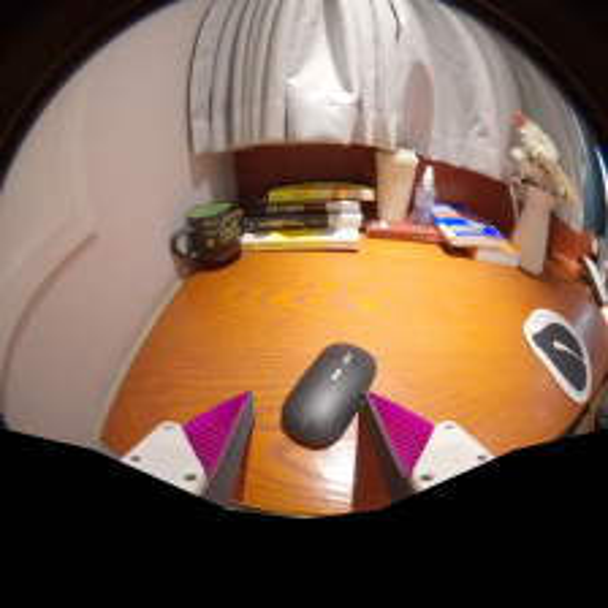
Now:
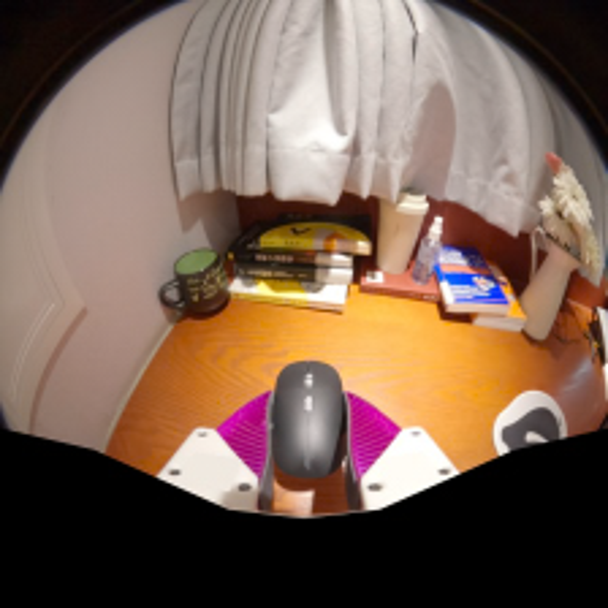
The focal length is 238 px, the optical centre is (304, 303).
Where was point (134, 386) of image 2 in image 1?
[140, 344]
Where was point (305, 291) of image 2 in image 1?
[319, 235]
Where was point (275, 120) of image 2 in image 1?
[292, 82]
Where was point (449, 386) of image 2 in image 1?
[472, 301]
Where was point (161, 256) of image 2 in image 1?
[174, 205]
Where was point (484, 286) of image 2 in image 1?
[477, 226]
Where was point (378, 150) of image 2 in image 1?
[376, 109]
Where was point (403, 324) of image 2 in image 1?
[414, 258]
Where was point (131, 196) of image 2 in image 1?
[153, 140]
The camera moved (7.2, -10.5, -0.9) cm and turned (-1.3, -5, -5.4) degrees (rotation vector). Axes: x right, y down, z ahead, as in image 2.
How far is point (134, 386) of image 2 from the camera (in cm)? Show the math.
Same point in image 1: (140, 344)
Lens distortion: too large to triangulate
Depth by eye ≈ 28.9 cm
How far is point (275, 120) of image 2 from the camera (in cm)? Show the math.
Same point in image 1: (292, 82)
Lens distortion: too large to triangulate
Depth by eye ≈ 23.8 cm
